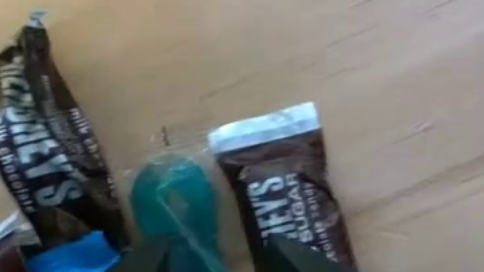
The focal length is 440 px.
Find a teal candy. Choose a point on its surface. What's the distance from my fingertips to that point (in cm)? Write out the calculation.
Where the fingertips would meet: pixel (219, 251), depth ~ 11.0 cm
Teal candy: pixel (173, 197), depth ~ 12.5 cm
Ahead = object depth - fingertip depth = 12.5 - 11.0 = 1.5 cm
Right of the fingertips ~ -1.2 cm
Down from the fingertips ~ -1.3 cm
Straight-line distance = sqrt(ahead**2 + right**2 + down**2) = sqrt(1.5**2 + (-1.2)**2 + (-1.3)**2) = 2.3 cm
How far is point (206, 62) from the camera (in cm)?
13.1
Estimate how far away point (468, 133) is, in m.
0.115
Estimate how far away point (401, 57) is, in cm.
11.9
